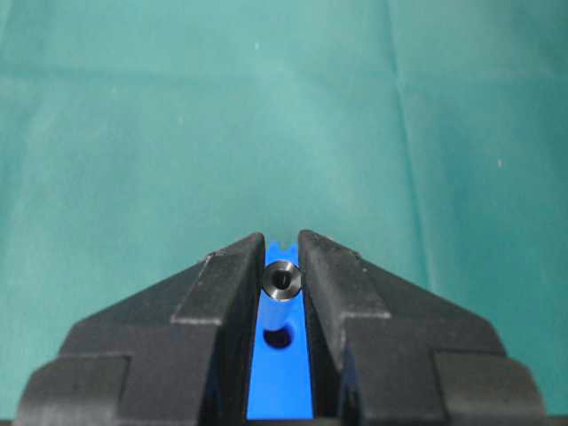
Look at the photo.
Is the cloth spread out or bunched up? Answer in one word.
Spread
I want to know how far point [550, 185] is from point [322, 219]. [centimetres]
Straight line: 13.0 cm.
Not the pixel distance, the real one: how far is point [422, 53] from the point at [282, 280] (centimetres)?
roughly 22.9 cm
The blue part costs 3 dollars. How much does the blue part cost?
The blue part costs 3 dollars.
How far is the point at [282, 280] from where the picture was taken (centimetres)?
16.0 cm.
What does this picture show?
Two dark gripper fingers reach toward a small blue object with a dark round spot, next to a blue piece with a dark hole, over a creased green cloth.
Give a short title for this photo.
Gripper at blue parts
Point [322, 219] vs point [500, 19], which is nearer the lens?
Point [322, 219] is the nearer one.
